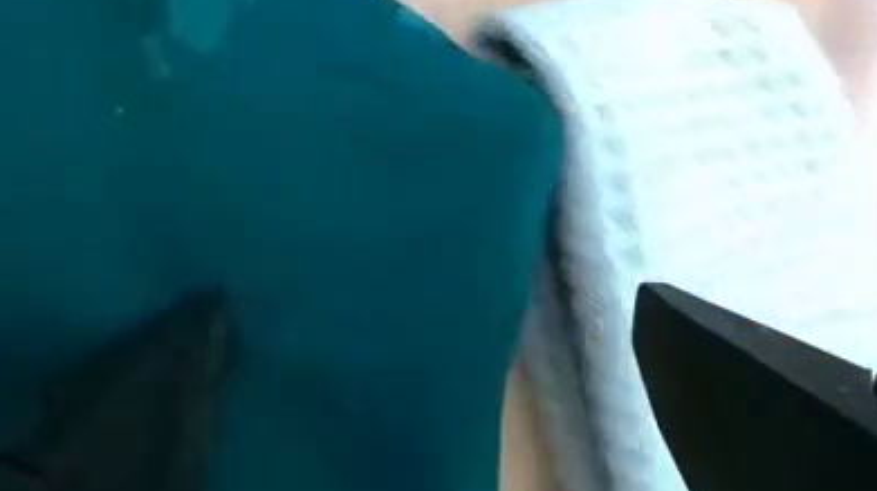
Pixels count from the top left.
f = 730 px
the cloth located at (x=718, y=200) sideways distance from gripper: 6.0 cm right.
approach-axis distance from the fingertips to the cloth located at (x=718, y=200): 3.4 cm.
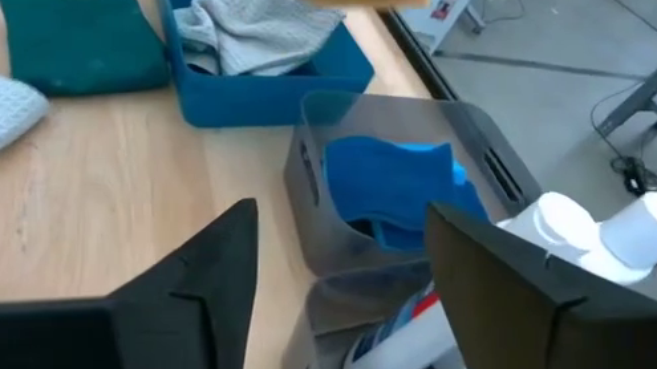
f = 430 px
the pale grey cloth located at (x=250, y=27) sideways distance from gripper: 6.8 cm left.
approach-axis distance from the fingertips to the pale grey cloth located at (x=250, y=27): 34.3 cm.
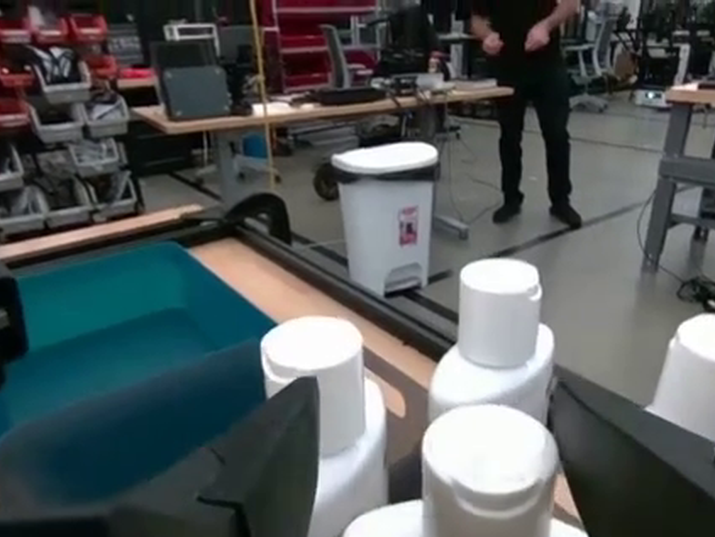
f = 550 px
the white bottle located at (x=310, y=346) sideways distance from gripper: 3.2 cm left.
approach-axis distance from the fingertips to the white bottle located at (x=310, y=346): 3.5 cm.
